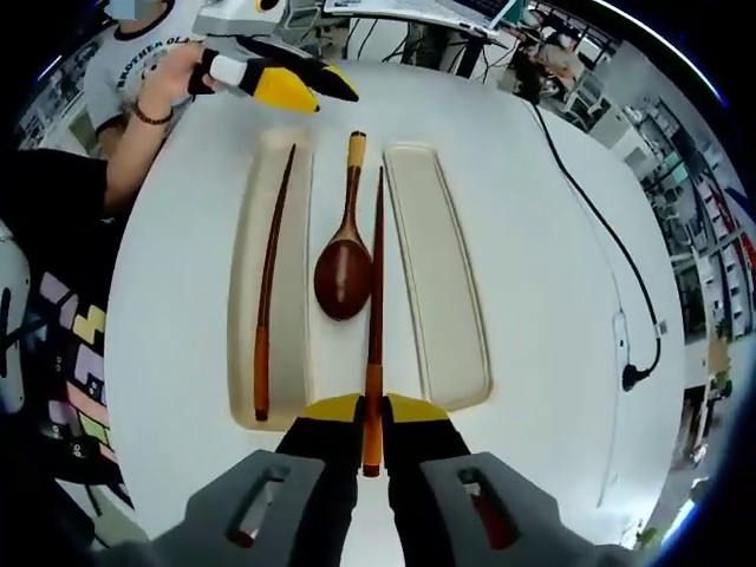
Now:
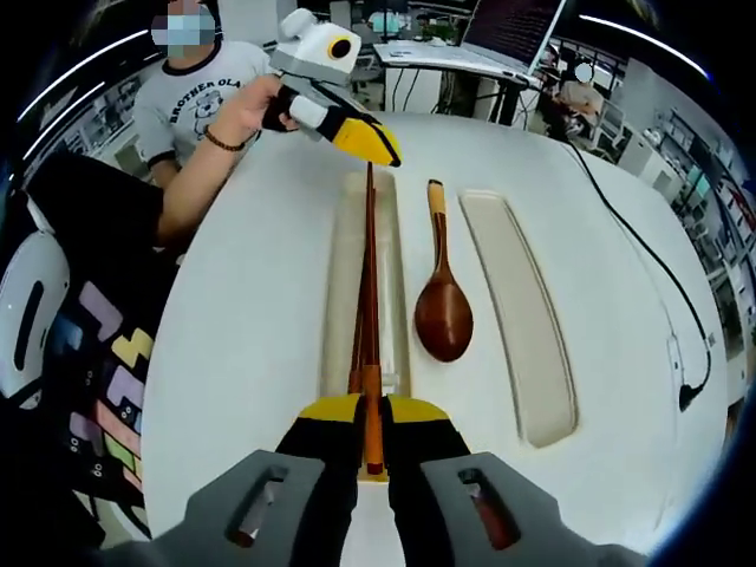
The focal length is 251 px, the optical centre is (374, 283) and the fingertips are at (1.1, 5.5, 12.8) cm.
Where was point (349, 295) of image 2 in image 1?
[256, 255]
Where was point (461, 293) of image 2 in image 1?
[363, 250]
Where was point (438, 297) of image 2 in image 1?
[337, 255]
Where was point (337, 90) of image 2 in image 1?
[270, 40]
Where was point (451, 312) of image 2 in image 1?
[345, 269]
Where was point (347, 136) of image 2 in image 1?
[267, 87]
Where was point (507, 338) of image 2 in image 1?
[414, 300]
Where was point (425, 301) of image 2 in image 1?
[325, 259]
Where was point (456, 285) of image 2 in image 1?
[360, 241]
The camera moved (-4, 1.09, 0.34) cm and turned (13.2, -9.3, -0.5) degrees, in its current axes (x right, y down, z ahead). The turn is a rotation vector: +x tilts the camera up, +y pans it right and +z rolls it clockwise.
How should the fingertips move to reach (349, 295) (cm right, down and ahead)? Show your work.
Same point in image 1: (256, 255)
Lens distortion: too large to triangulate
Depth ~ 17.9 cm
Right of the camera = (x - centre x) * depth / focal length = (349 - 374) * 17.9 / 251 = -1.8 cm
Down from the camera = (y - centre y) * depth / focal length = (295 - 283) * 17.9 / 251 = 0.9 cm
Offset = (right, down, depth) - fingertips = (-1.8, 0.9, 17.9) - (1.1, 5.5, 12.8) = (-2.9, -4.6, 5.1) cm
Is that point where the fingertips would close? no
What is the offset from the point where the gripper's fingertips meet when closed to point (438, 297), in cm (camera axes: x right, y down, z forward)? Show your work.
Same point in image 1: (337, 255)
Lens distortion: small
Without the rotation = (337, 255) rotated by (-13.2, 9.3, 0.5) degrees = (378, 313)
Shift in x = 378 - 438 = -60 px
Pixels from centre = 378 - 374 = 4 px
Depth = (focal length * move right - pixels from centre * move ahead) / shift = (251 * (-4) - 4 * 0.34) / (-60) = (-1004 - 1.36) / (-60) = -1005.36 / (-60) = 16.8 cm
Right of the camera = (x - centre x) * depth / focal length = (438 - 374) * 16.8 / 251 = 4.3 cm
Down from the camera = (y - centre y) * depth / focal length = (297 - 283) * 16.8 / 251 = 0.9 cm
Offset = (right, down, depth) - fingertips = (4.3, 0.9, 16.8) - (1.1, 5.5, 12.8) = (3.2, -4.6, 4.0) cm
Is that point where the fingertips would close? no
